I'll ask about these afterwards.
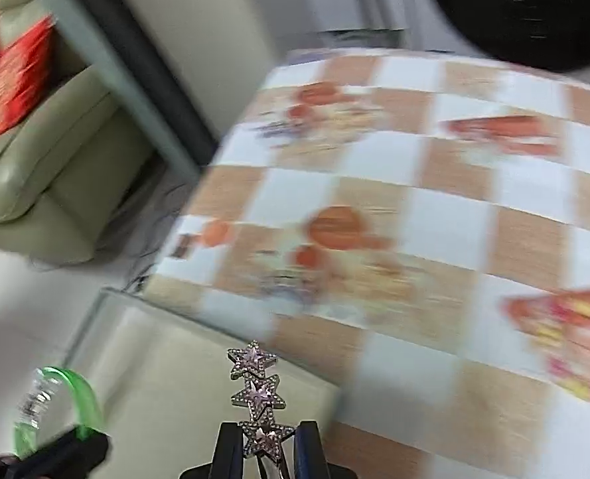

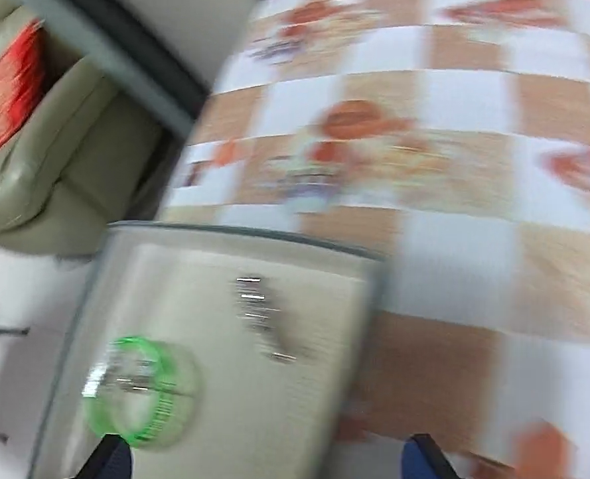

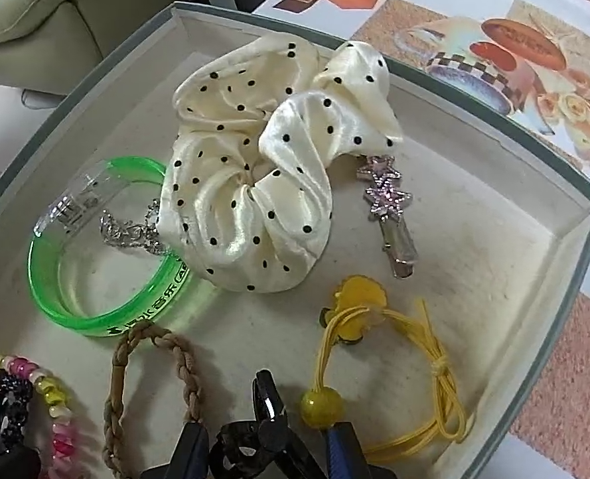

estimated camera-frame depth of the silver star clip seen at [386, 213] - 14.6 cm.
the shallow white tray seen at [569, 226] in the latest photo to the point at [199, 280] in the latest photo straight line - 14.3 cm.
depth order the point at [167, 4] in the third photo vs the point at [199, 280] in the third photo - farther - The point at [167, 4] in the third photo.
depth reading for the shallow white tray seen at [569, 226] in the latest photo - 13.3 cm.
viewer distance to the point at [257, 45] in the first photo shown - 80.9 cm.
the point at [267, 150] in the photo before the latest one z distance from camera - 31.1 cm.
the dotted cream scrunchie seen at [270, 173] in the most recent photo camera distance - 13.3 cm.
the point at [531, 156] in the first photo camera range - 30.9 cm.
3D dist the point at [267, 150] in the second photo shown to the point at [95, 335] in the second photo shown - 19.5 cm.
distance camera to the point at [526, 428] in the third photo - 11.7 cm.
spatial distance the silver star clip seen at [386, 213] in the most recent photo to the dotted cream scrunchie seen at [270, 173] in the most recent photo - 4.4 cm.
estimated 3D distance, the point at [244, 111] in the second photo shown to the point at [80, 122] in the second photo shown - 67.2 cm.
